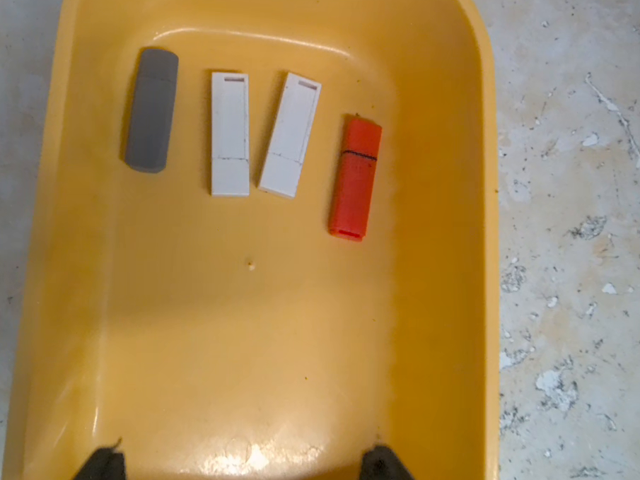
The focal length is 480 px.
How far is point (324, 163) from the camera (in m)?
0.238
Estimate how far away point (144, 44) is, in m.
0.230
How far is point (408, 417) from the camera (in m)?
0.211
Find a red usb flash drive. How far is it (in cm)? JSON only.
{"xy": [363, 132], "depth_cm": 23.7}
